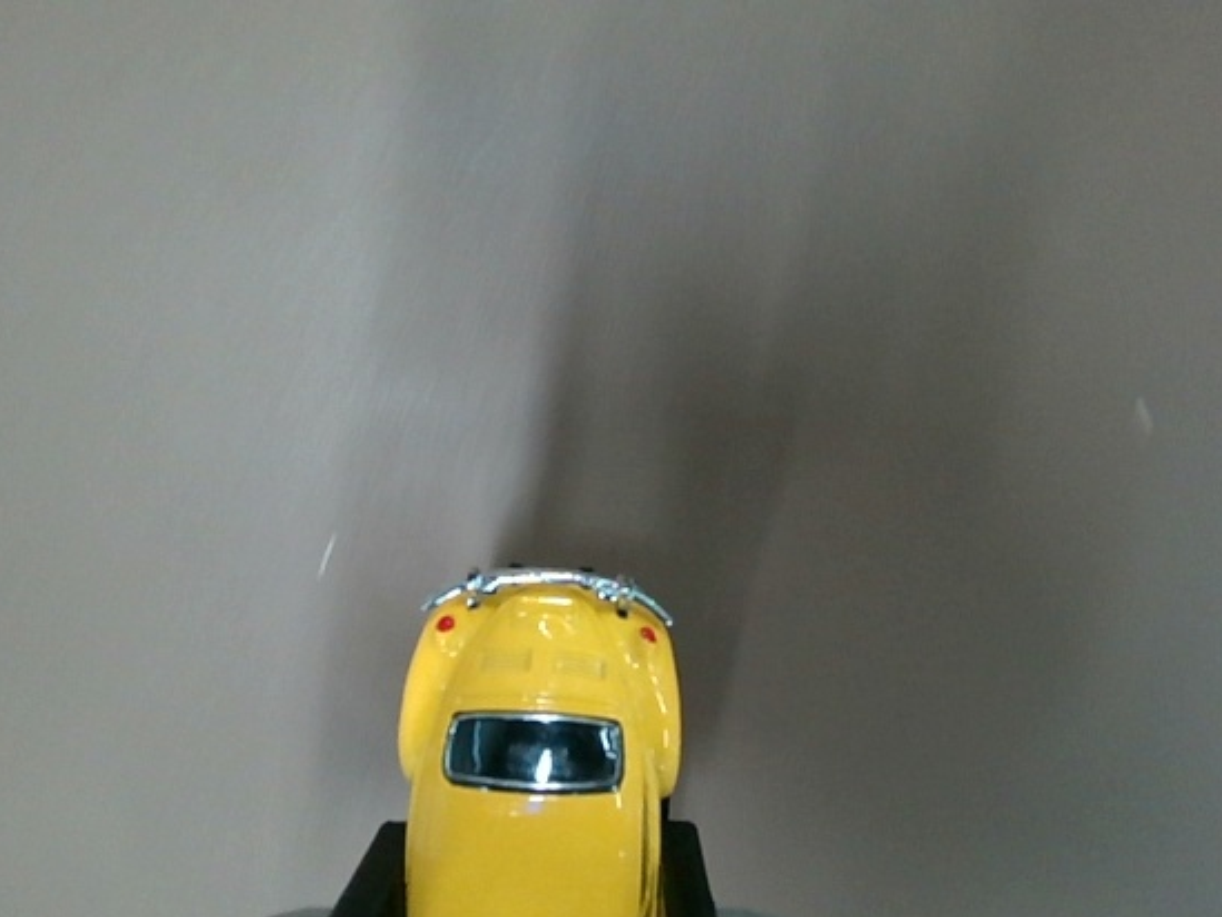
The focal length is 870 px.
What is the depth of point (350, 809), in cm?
19.5
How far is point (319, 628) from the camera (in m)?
0.18
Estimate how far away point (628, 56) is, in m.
0.16
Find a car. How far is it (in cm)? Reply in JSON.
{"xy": [541, 706], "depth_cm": 12.9}
